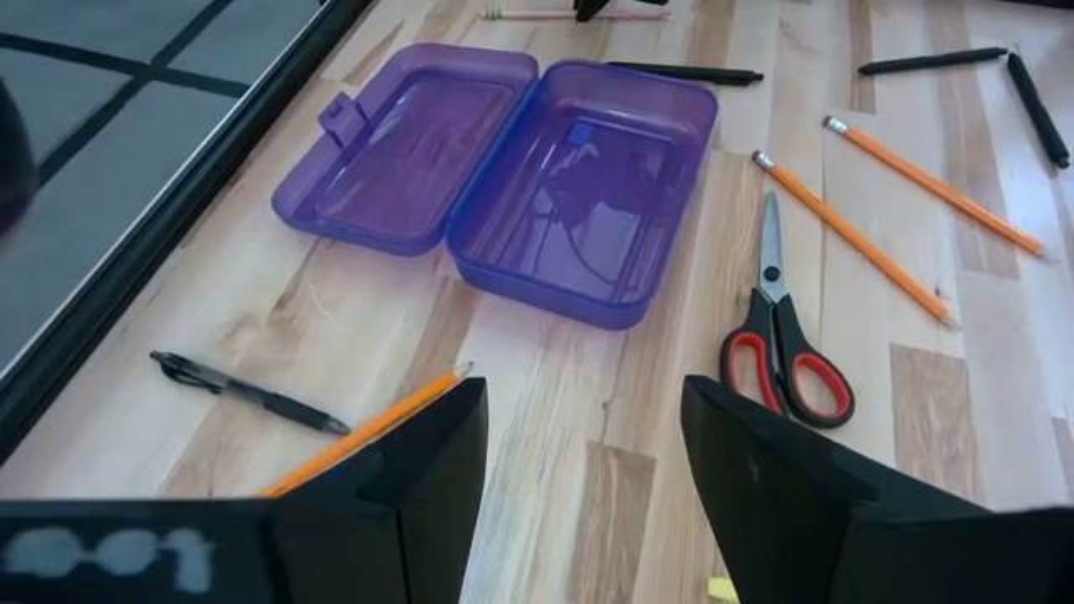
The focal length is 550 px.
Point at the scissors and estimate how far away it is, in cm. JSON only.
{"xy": [769, 329], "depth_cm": 34.2}
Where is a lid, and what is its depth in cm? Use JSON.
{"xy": [366, 193], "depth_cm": 41.2}
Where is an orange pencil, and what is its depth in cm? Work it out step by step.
Position in the image: (781, 175)
Opposite edges: (754, 153), (958, 325)
Size in the image = sqrt((958 - 754)^2 + (325 - 153)^2) = 267 px
True size: about 18.5 cm
Depth = focal length * true size / size in the image = 550 * 18.5 / 267 = 38.1 cm
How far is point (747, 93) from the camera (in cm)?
47.5
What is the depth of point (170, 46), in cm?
192.0
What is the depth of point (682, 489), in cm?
29.8
